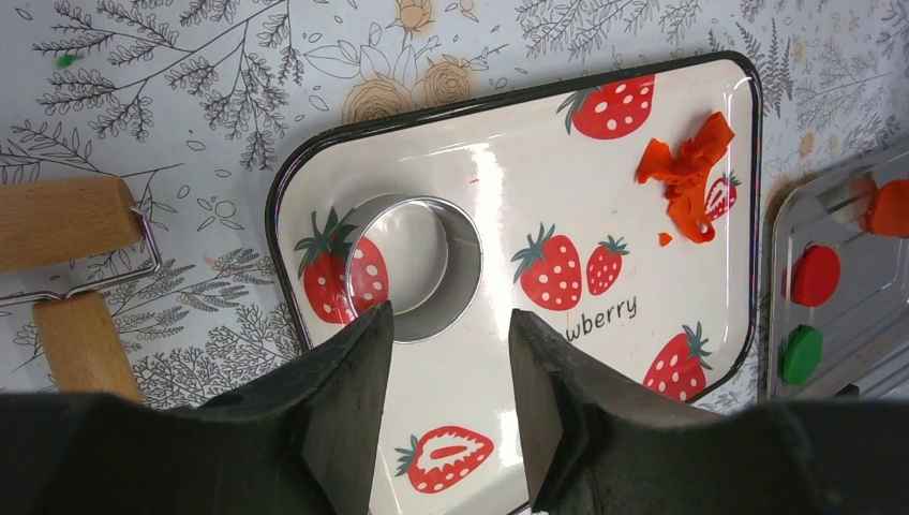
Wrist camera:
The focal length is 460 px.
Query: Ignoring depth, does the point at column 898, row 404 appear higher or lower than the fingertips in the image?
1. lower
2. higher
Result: 1.
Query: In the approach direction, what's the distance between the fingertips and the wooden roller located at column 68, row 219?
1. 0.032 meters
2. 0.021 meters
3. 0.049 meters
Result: 1.
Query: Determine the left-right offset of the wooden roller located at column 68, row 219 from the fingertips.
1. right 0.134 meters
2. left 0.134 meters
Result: 2.
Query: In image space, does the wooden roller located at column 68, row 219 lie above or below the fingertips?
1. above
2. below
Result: 1.
